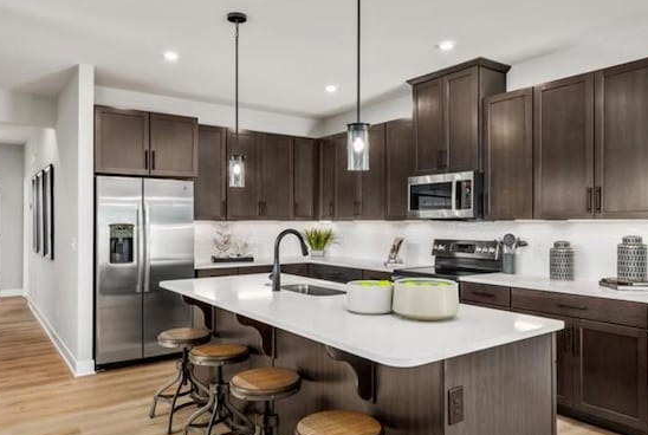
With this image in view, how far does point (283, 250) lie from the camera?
21.3ft

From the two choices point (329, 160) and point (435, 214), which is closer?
point (435, 214)

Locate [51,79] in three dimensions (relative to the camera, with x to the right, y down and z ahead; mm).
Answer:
(-2659, -1343, 4686)

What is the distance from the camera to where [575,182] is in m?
3.64

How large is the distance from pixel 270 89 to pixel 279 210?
4.95ft

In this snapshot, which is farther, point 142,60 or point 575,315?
point 142,60

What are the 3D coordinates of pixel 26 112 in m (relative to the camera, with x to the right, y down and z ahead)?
(-3.22, -1.13, 5.19)

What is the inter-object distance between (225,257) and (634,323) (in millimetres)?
3984

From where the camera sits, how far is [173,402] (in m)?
3.13

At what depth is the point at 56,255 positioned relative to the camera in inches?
213

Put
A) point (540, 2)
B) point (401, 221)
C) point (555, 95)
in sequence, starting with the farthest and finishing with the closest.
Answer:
point (401, 221) > point (555, 95) > point (540, 2)

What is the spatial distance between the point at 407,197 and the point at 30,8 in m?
3.53

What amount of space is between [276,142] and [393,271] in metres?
2.26

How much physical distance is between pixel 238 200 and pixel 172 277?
1.28m

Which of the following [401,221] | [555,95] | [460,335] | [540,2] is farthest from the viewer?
[401,221]

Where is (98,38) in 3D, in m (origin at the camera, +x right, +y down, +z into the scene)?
(-1.71, -1.36, 3.67)

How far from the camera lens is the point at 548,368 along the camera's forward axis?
2.22 metres

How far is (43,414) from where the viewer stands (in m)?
3.43

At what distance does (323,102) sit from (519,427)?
4.40 metres

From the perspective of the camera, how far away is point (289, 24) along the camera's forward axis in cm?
344

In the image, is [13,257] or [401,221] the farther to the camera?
[13,257]

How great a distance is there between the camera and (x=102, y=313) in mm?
4417

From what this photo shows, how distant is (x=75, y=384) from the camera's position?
406 centimetres
